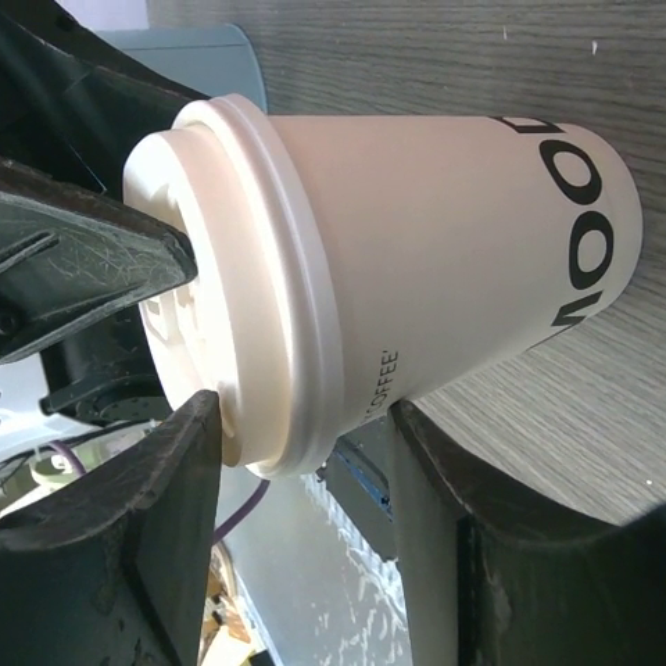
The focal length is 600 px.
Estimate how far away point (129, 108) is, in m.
0.18
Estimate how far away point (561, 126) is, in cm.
16.3
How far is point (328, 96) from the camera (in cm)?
29.3
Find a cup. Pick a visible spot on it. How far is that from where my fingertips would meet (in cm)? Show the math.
Where the fingertips would meet: at (306, 413), depth ~ 14.9 cm
Cup: at (414, 242), depth ~ 11.9 cm
Forward = object depth - fingertip depth = 11.9 - 14.9 = -3.0 cm
Right of the fingertips ~ 2.2 cm
Down from the fingertips ~ -3.8 cm
Total distance = sqrt(forward**2 + right**2 + down**2) = sqrt((-3.0)**2 + 2.2**2 + (-3.8)**2) = 5.3 cm
